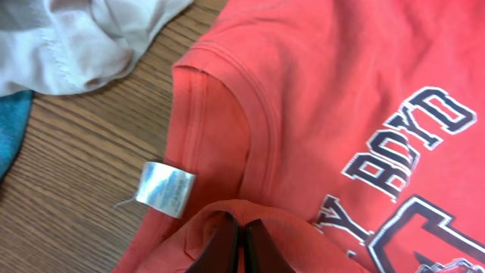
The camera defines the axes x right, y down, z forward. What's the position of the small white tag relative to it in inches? -2.1, 1.2, 6.7
